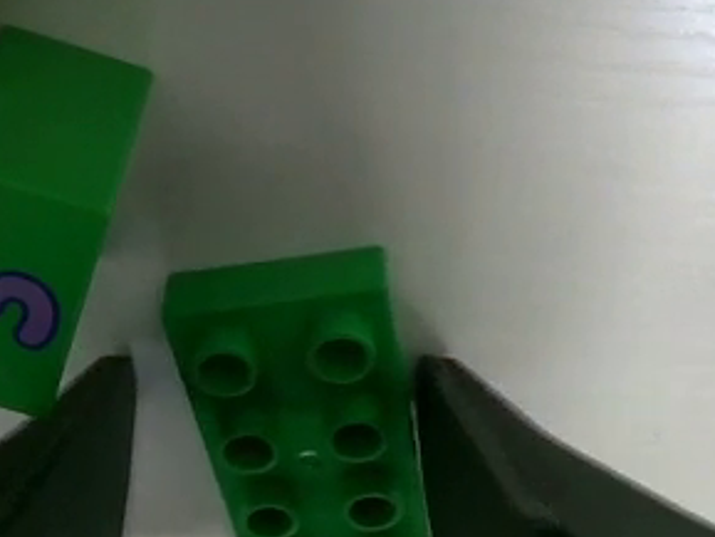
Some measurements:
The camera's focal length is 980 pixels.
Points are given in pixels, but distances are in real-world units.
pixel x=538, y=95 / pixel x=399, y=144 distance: 1.8 centimeters.
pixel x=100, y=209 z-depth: 9.5 centimeters.
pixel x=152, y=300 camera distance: 14.0 centimeters.
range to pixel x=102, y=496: 11.9 centimeters.
